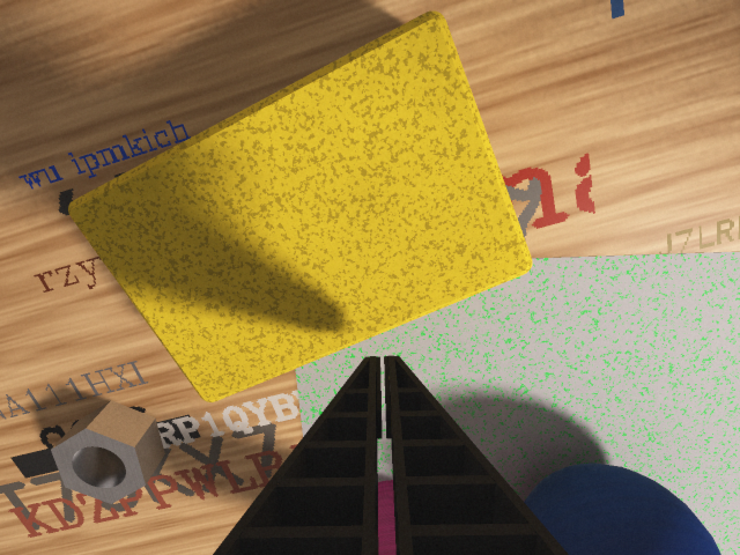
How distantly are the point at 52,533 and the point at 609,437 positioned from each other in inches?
9.95

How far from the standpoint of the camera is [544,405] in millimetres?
175

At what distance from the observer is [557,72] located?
5.22 inches

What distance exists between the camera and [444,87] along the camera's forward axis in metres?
0.104

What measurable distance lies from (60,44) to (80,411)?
13.6cm

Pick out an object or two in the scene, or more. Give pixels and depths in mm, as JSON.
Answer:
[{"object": "sponge", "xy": [313, 215], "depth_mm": 115}, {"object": "nut", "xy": [101, 464], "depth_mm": 180}]

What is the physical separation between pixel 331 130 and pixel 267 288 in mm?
46

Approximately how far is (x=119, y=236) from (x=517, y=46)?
12.5 centimetres

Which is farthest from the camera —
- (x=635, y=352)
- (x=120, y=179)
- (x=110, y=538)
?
(x=110, y=538)

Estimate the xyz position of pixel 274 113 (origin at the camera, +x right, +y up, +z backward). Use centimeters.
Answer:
(-2.3, 4.0, -10.6)

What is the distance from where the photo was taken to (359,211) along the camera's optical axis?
11.4 centimetres

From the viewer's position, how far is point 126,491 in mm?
172

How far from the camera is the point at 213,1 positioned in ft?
0.417

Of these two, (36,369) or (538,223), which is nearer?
(538,223)

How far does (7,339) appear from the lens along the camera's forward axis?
6.61 inches

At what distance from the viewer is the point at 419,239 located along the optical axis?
0.383 ft

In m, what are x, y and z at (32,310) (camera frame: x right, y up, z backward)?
(-0.125, -0.012, -0.163)

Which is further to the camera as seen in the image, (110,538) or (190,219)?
(110,538)
